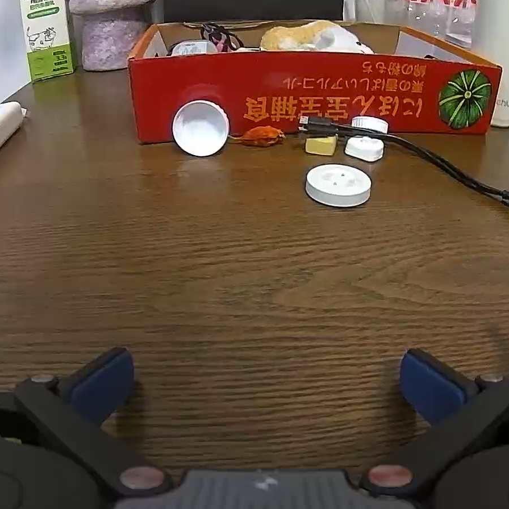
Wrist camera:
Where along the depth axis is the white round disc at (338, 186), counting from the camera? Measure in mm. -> Somewhere near 250 millimetres.
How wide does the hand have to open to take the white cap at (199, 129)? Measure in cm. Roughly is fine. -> About 4 centimetres across.
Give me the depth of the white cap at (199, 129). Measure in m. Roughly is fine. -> 0.30 metres from the camera.
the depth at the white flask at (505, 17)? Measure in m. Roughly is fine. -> About 0.32 metres from the camera.
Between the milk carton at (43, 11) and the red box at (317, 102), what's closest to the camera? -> The red box, I think.
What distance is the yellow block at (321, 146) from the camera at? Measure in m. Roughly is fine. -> Somewhere near 0.30 metres.
